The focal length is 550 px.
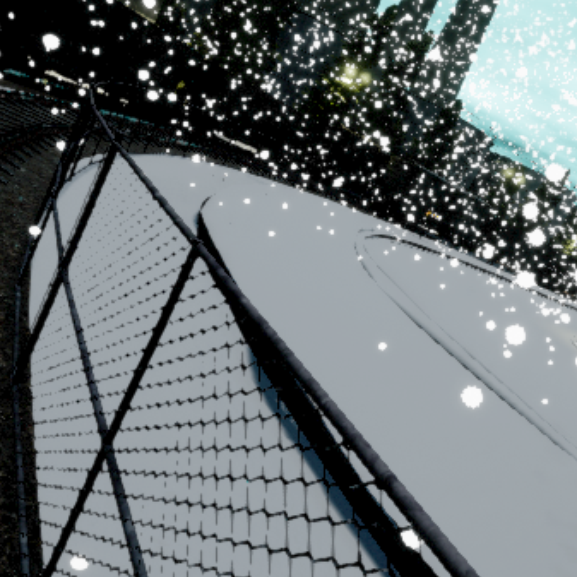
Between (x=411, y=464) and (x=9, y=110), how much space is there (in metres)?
13.6

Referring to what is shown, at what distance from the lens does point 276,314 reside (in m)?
8.61

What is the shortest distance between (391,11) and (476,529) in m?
47.1

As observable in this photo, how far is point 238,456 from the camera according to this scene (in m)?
5.00

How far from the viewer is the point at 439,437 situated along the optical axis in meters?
6.90

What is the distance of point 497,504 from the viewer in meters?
5.89

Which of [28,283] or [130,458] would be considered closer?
[130,458]

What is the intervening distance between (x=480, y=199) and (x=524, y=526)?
45.2 metres

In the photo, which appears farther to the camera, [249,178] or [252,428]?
[249,178]

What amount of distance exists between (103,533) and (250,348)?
4.05 meters

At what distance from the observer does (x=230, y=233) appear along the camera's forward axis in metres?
12.5

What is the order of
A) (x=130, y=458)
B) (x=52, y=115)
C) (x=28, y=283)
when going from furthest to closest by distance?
1. (x=52, y=115)
2. (x=28, y=283)
3. (x=130, y=458)

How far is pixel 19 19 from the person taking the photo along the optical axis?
63.5ft

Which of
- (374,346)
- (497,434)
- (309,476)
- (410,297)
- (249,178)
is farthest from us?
(249,178)

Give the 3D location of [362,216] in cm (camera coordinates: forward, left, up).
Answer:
(3462, -489, 470)

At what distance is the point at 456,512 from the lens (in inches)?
211

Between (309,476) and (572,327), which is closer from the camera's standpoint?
(309,476)

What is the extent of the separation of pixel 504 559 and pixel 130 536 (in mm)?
4028

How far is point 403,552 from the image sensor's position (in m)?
4.68

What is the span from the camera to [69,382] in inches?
198

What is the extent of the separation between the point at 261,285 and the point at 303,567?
6.02m

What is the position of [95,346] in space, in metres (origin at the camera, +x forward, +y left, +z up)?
(5.74, 1.86, -0.55)

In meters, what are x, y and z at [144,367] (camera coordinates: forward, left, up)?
(2.59, 0.63, -0.34)
